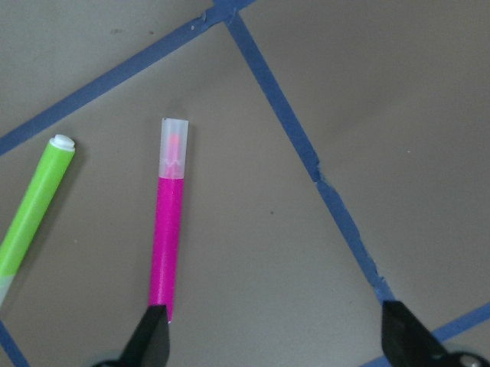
hmm, the pink pen at (174, 129)... left of my hand or right? Reply in plain English.
Left!

How far are the tips of the gripper jaws from the green pen at (58, 153)? Reply in plain English.
The green pen at (58, 153) is 6.0 inches away.

Suppose you drive the end effector forward by 4 inches. Would you still come up short of the pink pen at (174, 129)? True or false?
false

